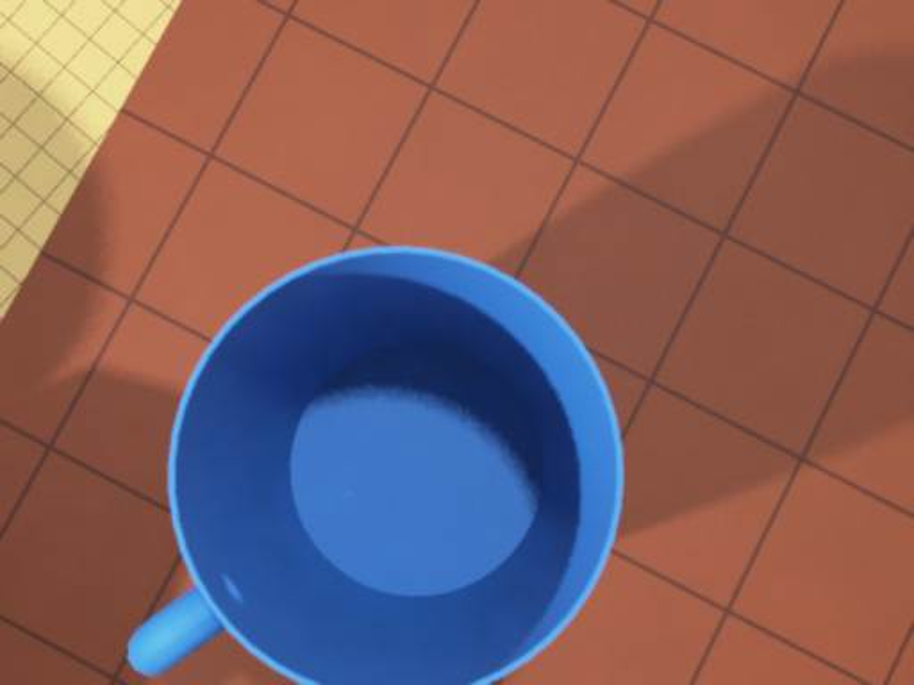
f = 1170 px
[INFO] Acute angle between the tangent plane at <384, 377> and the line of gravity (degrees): 90
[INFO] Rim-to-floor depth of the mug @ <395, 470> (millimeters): 95
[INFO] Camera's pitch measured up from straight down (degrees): 6
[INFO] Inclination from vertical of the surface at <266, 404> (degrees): 5
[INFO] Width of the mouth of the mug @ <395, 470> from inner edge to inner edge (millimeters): 78
